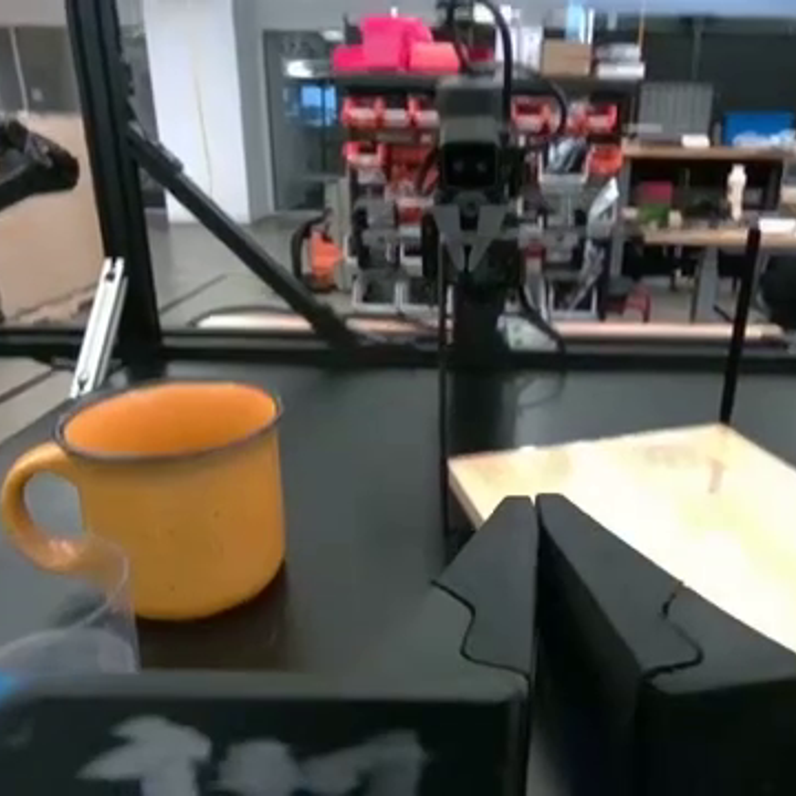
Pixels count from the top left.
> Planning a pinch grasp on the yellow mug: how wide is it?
132 millimeters
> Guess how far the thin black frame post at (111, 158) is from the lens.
673 millimeters
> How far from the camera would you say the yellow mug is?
335 millimeters
